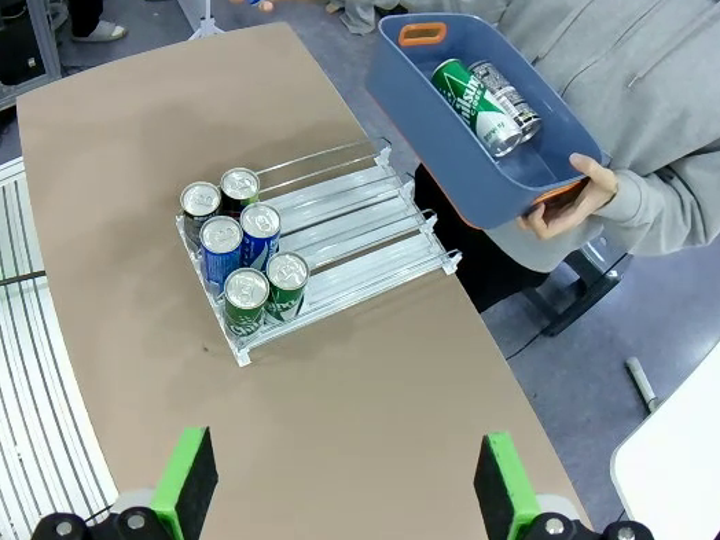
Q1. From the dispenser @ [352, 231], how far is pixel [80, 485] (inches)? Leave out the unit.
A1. 23.6

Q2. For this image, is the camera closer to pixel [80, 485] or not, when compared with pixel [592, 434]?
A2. yes

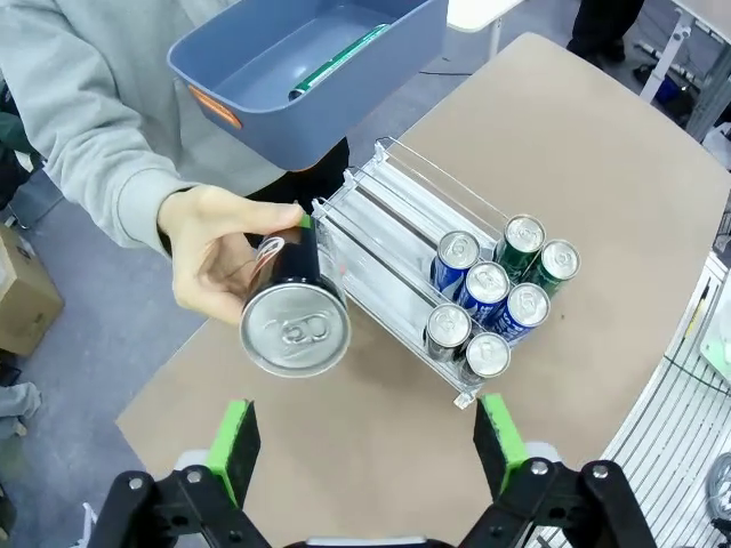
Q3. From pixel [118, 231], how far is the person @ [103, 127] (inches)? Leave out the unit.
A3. 5.6

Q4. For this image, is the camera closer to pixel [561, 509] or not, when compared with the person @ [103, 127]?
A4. yes

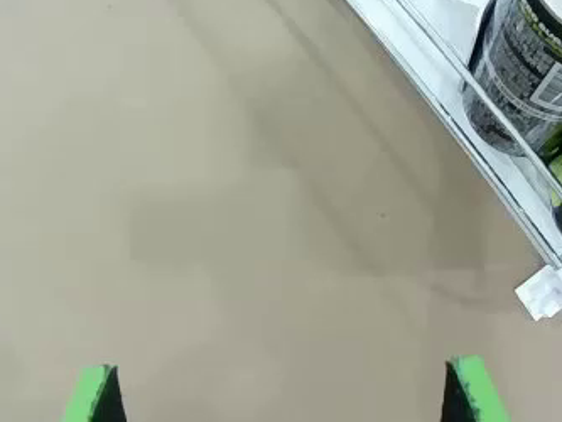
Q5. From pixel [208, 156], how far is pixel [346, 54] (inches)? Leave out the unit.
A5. 3.1

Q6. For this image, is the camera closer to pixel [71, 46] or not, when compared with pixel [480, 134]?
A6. no

